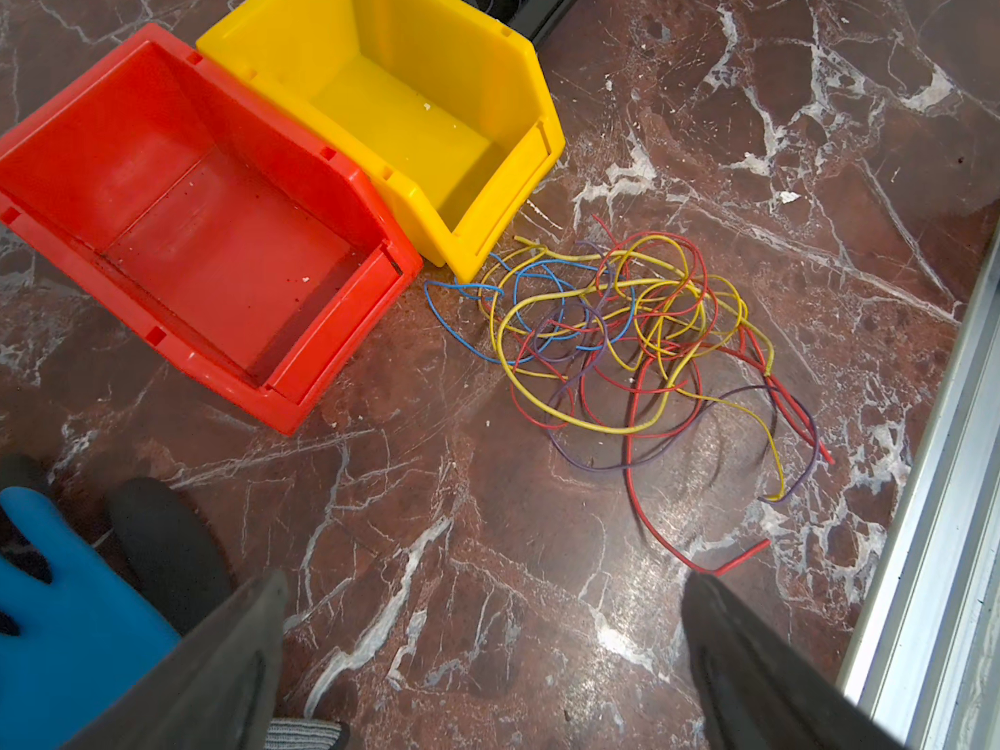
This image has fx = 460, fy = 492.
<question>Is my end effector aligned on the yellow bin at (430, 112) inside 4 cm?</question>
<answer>no</answer>
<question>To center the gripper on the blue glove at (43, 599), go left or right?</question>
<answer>left</answer>
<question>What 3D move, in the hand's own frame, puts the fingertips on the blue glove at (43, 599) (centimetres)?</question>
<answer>20.2 cm left, 10.7 cm down, 7.5 cm forward</answer>
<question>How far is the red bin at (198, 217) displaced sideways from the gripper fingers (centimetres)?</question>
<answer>18.4 cm left</answer>
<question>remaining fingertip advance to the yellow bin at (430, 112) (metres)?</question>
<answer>around 0.309 m</answer>
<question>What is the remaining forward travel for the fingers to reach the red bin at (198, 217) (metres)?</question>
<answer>around 0.236 m</answer>
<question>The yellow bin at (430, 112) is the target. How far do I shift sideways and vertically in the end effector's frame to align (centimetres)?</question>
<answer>3.7 cm left, 7.7 cm up</answer>
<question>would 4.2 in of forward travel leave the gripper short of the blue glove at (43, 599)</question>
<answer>no</answer>
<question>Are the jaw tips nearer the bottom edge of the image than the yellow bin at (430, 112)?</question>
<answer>yes</answer>
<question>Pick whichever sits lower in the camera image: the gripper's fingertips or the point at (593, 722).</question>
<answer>the point at (593, 722)</answer>
